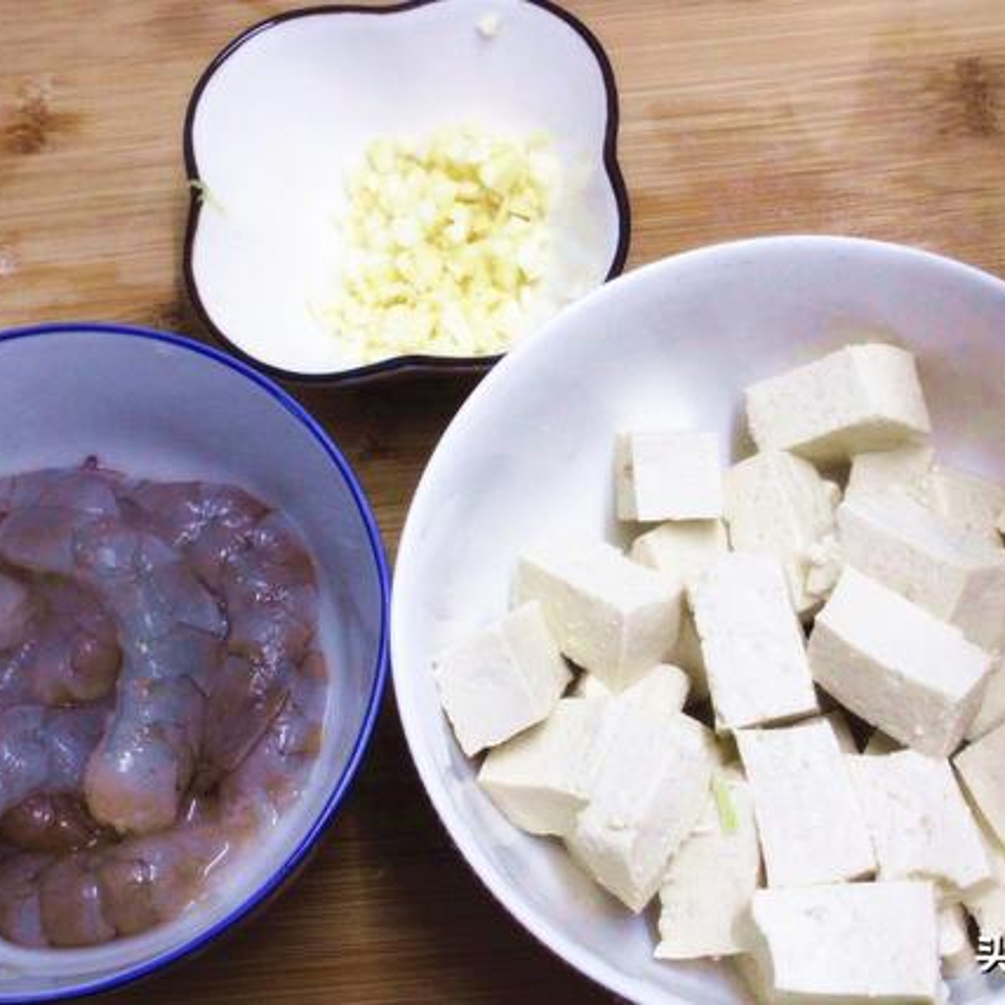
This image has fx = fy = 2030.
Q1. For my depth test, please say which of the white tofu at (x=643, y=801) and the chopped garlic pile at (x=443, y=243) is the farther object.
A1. The chopped garlic pile

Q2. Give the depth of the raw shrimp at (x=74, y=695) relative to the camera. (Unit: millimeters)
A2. 377 mm

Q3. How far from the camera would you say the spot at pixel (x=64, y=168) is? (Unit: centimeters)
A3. 44.4 cm

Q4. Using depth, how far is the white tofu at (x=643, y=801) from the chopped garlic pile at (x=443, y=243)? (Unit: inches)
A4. 5.4 in

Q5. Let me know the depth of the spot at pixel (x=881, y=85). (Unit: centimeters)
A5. 44.1 cm

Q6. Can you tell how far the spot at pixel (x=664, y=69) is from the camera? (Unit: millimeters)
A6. 445 mm

